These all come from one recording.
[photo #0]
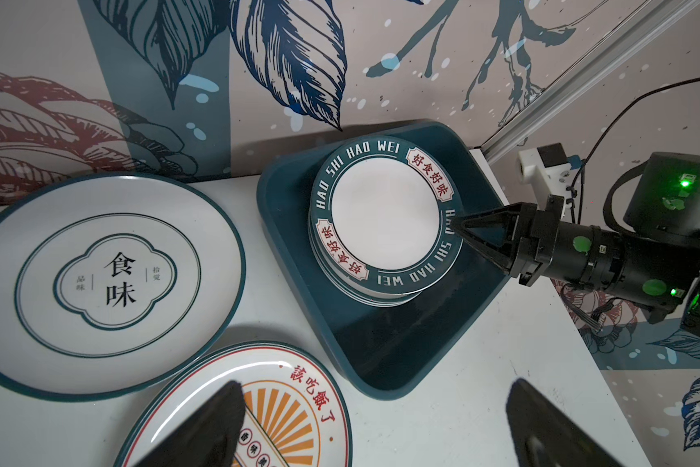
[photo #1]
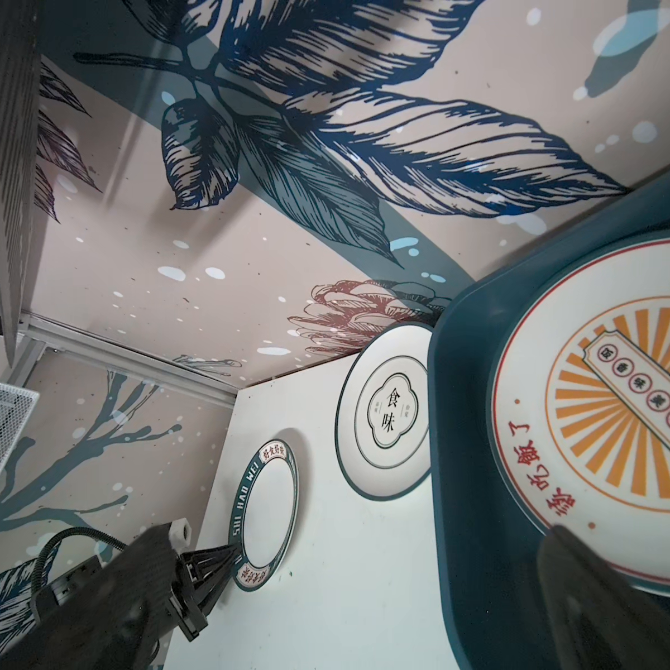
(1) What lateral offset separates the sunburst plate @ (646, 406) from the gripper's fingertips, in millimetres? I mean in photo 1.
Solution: Right by 161 mm.
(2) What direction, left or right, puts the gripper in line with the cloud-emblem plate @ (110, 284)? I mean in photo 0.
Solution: Left.
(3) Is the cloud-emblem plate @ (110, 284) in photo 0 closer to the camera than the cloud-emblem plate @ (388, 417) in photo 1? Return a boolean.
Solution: True
